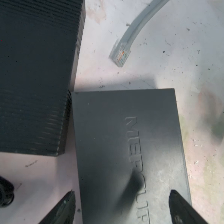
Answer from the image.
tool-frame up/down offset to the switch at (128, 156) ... up by 1.5 cm
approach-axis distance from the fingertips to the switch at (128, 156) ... 2.3 cm
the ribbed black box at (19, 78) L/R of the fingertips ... left
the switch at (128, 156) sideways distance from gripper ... right by 0.8 cm
